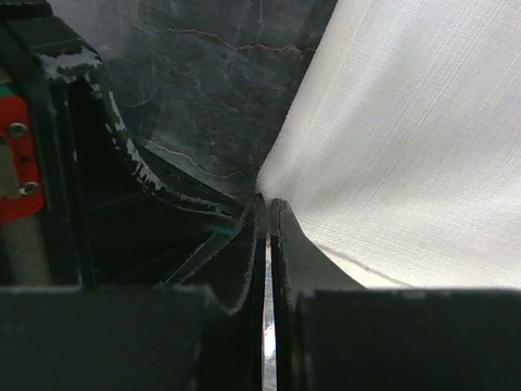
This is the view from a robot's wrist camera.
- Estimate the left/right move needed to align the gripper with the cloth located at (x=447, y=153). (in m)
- 0.062 m to the right
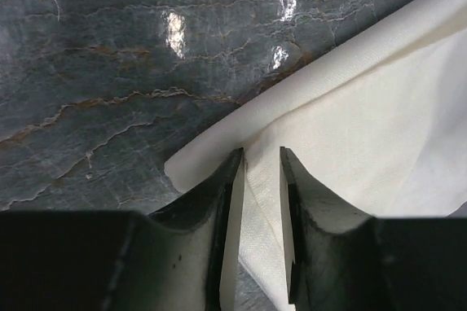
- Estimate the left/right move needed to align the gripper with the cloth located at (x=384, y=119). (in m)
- 0.076 m to the right
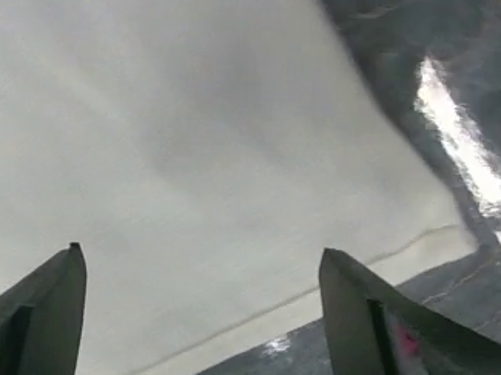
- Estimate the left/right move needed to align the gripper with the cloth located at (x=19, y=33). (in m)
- 0.054 m to the left
